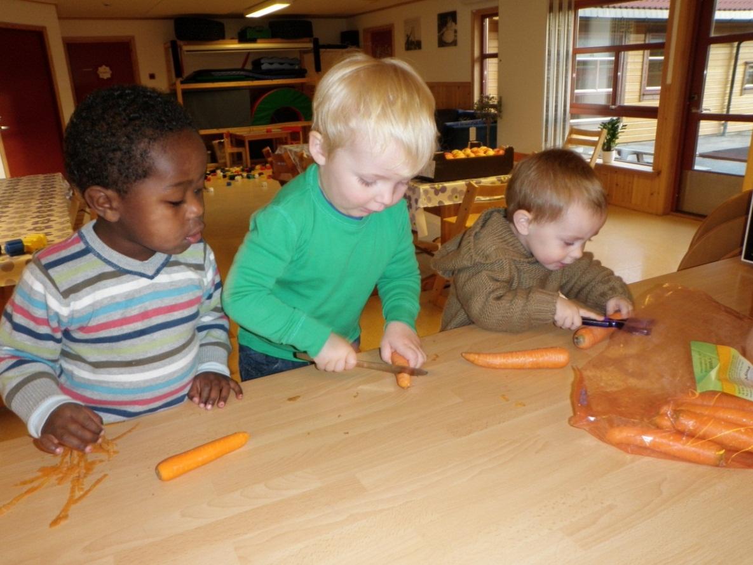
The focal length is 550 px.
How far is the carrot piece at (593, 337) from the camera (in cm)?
108.8
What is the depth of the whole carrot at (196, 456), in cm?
75.9
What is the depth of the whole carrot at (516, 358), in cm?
101.5
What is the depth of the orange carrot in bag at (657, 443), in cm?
76.6
